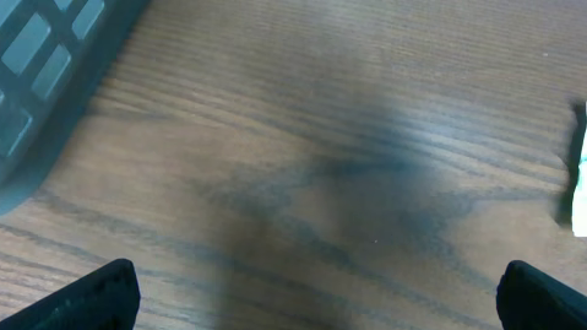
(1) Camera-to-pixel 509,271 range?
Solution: 3.5 inches
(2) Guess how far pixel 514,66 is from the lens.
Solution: 10.0 inches
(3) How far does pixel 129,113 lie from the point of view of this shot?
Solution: 9.7 inches
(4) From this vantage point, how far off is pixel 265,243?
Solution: 8.6 inches
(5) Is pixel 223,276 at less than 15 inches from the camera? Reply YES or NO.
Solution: YES
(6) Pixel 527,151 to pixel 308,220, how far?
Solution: 5.5 inches
